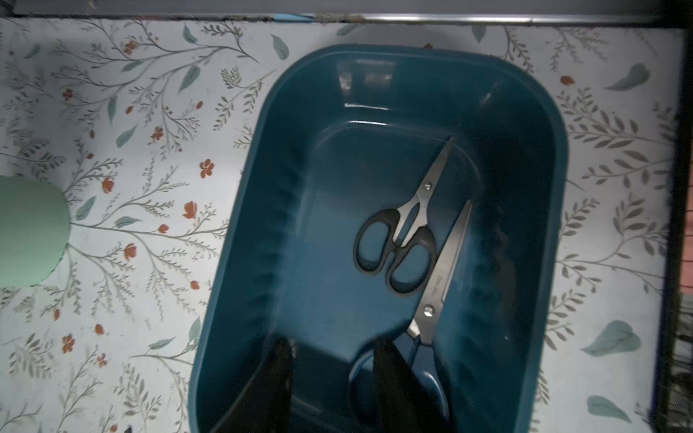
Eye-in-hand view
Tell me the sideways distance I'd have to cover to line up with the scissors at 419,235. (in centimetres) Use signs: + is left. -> -5.9
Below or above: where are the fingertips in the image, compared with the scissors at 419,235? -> below
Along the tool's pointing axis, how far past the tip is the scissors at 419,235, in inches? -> 3.5
